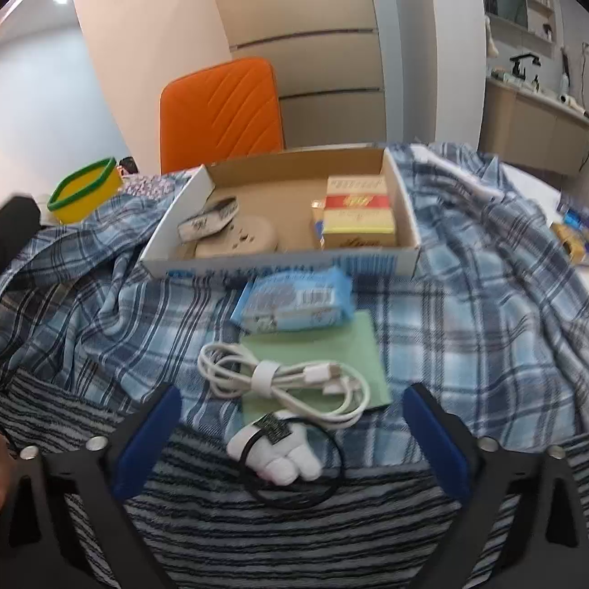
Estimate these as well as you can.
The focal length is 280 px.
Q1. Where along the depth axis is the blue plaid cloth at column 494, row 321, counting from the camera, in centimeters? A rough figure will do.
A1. 17 centimeters

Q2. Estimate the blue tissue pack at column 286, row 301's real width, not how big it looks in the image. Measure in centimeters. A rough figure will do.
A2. 4 centimeters

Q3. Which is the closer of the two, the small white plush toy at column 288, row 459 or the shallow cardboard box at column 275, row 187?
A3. The small white plush toy

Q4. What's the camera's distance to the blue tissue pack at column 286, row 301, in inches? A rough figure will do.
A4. 7 inches

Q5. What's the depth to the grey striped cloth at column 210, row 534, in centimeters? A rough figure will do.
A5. 10 centimeters

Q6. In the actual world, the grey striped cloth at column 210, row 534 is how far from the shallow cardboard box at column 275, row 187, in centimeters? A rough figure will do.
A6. 35 centimeters

